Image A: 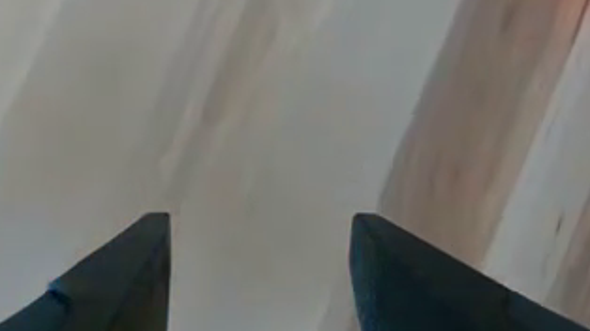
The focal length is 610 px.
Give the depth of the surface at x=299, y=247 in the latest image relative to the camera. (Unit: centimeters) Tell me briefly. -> Estimated at 22.5 cm.
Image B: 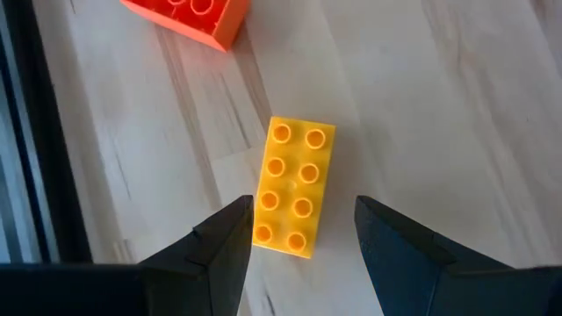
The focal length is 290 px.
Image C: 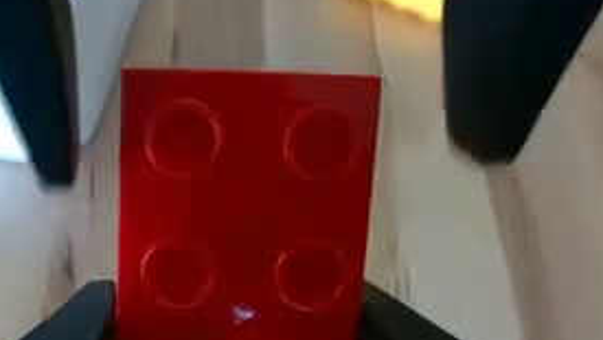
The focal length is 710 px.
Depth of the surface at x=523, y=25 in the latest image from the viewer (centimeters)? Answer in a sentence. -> I'd estimate 8.3 cm.
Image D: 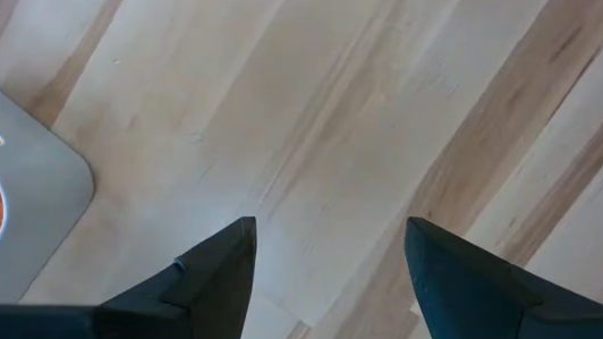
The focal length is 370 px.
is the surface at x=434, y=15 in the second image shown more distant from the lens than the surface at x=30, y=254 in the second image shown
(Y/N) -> N.
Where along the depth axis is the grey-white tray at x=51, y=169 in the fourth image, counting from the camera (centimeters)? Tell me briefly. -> About 20.9 cm from the camera.
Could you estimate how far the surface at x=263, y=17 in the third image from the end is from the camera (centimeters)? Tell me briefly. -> 16.4 cm from the camera.
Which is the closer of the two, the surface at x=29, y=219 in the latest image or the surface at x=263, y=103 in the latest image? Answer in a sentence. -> It's the surface at x=29, y=219 in the latest image.
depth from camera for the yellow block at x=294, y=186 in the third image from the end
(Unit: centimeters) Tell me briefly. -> About 13.5 cm from the camera.
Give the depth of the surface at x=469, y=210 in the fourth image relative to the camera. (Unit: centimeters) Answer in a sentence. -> I'd estimate 23.8 cm.
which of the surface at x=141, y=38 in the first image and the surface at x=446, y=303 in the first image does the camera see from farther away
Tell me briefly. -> Farther: the surface at x=141, y=38 in the first image
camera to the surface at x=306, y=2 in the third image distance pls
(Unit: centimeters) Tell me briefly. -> Approximately 36.9 cm.
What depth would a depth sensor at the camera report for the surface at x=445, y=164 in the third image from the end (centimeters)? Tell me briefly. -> Roughly 14.0 cm.
